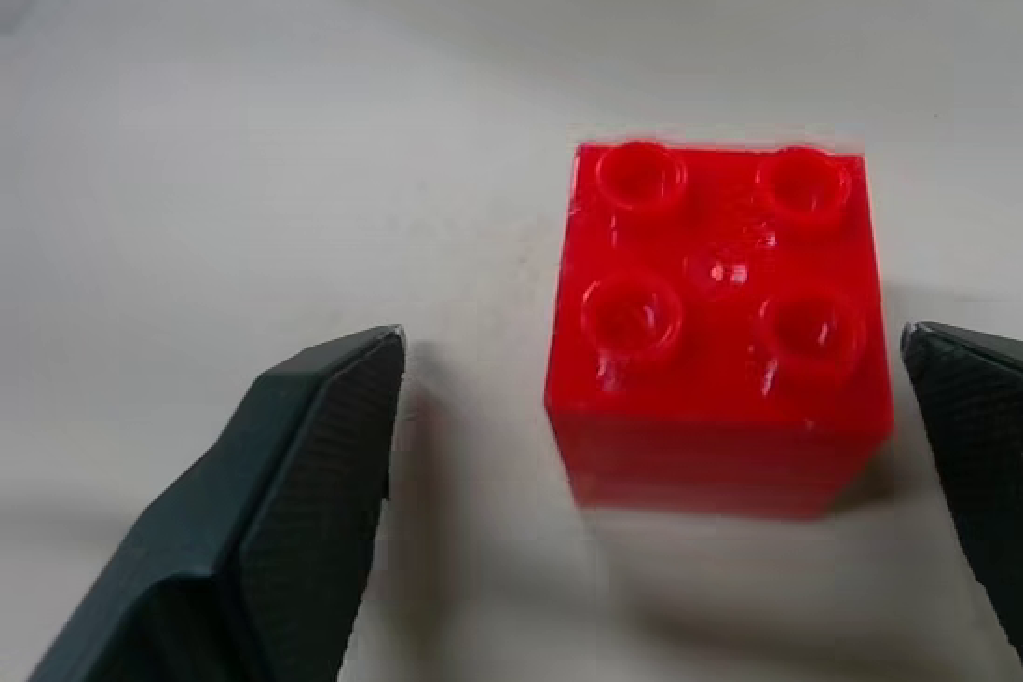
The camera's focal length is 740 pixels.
Q: width of the red cube (centimeters)? No need to be exact. Format: JSON
A: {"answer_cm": 3}
Q: please estimate depth for the red cube
Give it in centimeters. No need to be exact. Format: JSON
A: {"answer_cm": 8}
